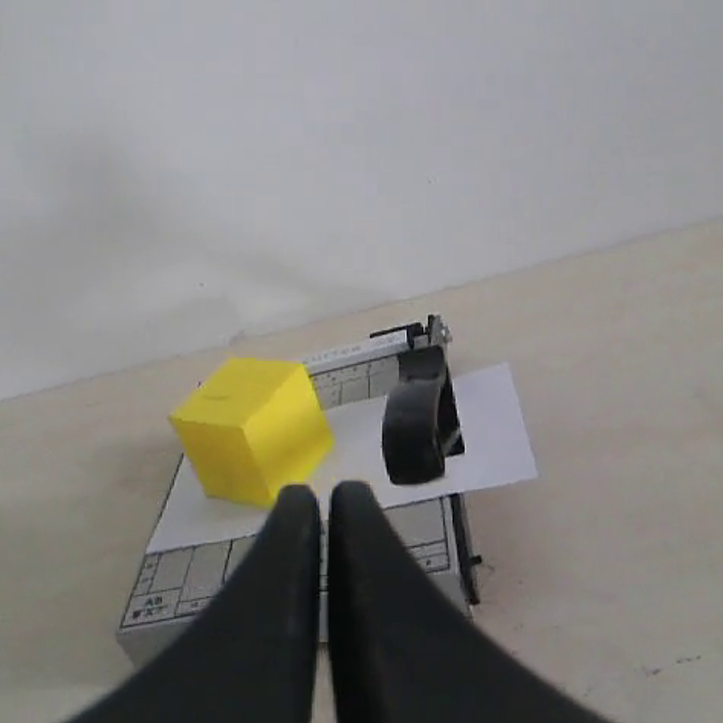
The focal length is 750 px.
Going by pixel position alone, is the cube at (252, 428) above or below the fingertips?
above
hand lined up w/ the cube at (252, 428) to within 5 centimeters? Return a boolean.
false
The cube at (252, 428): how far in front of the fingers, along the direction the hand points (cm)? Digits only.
25.6
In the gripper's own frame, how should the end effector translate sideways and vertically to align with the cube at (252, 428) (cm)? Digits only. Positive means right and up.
(-3.6, -11.5)
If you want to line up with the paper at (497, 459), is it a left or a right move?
right
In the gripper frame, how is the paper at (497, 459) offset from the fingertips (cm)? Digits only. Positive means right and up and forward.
(9.3, -12.7, 24.5)
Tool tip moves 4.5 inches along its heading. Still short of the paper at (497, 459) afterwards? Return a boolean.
true
